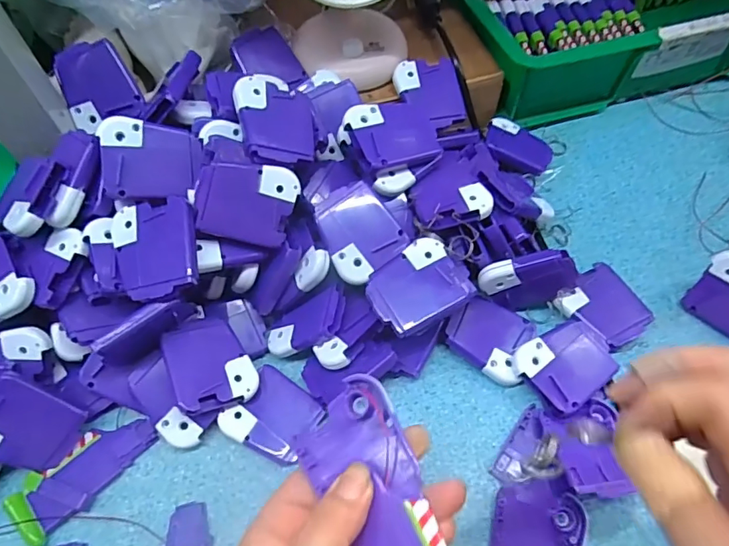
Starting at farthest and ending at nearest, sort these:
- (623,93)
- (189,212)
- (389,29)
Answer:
(623,93) > (389,29) > (189,212)

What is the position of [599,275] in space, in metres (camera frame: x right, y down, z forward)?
(0.177, 0.002, 0.377)

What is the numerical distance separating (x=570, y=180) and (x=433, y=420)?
9.96 inches

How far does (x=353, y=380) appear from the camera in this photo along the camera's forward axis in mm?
248

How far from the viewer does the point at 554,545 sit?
0.30 m

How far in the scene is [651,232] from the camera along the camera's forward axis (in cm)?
41.6

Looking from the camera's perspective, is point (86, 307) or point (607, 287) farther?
point (607, 287)

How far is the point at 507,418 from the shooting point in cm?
34.1

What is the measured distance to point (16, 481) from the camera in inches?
12.90

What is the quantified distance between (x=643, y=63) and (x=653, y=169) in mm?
100

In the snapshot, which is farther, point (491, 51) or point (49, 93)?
point (491, 51)

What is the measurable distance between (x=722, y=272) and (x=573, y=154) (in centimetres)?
16.5

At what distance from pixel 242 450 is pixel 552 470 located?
0.660 feet

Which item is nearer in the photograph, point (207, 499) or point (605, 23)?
point (207, 499)

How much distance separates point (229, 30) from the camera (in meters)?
0.41

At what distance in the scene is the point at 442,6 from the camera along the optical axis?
47.8 cm

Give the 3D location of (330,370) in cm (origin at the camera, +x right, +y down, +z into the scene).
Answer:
(-2.3, 6.5, 33.7)

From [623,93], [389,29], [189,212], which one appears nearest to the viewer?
[189,212]

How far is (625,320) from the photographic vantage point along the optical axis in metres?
0.36

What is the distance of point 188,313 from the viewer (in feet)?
1.13

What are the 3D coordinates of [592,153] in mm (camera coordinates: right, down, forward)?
(210, -111, 463)

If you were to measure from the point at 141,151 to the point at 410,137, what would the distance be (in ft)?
0.59

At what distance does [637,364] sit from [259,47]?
0.36 meters
